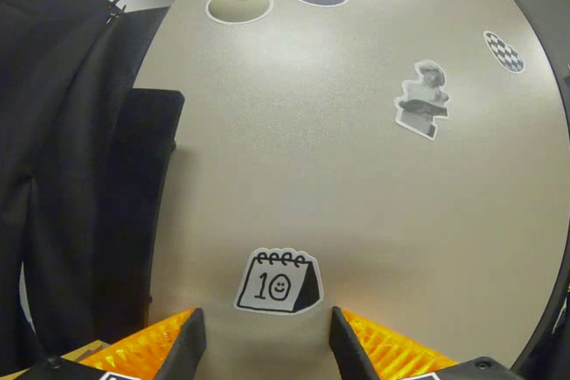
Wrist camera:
Any idea how far the calendar sticker at (277, 281) is from the cut-out figure sticker at (423, 100) in inches? Digits only.

6.3

Confirm or deny: the calendar sticker at (277, 281) is wider than 3 inches. (Y/N)

N

Distance of the cut-out figure sticker at (423, 100) from the lens in inches? Digits only.

6.0

